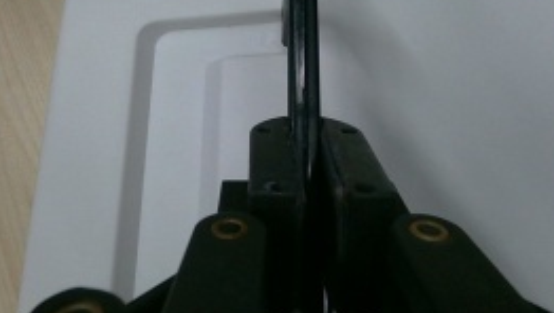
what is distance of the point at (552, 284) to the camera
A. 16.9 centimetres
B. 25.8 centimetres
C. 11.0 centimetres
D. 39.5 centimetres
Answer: C.
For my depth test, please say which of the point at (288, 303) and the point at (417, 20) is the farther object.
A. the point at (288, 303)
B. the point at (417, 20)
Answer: B.
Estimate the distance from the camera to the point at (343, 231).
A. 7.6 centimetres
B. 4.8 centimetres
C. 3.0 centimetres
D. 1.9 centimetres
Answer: A.
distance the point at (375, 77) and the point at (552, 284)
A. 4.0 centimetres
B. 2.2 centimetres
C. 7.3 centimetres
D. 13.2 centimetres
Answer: C.
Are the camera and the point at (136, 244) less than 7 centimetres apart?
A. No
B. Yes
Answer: A.
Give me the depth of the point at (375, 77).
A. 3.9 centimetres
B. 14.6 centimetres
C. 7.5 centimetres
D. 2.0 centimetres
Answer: B.
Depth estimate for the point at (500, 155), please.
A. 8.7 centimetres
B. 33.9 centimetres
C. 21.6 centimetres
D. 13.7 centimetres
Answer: D.
